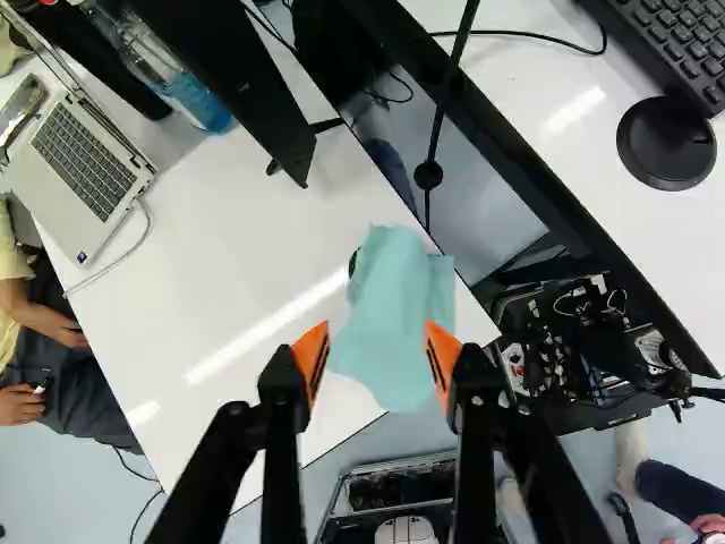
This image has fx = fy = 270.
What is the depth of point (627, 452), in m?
1.016
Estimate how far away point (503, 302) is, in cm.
103.5
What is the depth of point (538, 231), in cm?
114.2
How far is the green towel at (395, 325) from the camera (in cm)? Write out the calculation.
Real span ≈ 23.8 cm
Edges: (375, 396), (421, 240)
Span in pixels = √((421 - 375)² + (396 - 240)²) = 163 px
Distance from the camera = focal length × real span / span in pixels = 270 × 23.8 / 163 = 39.4 cm
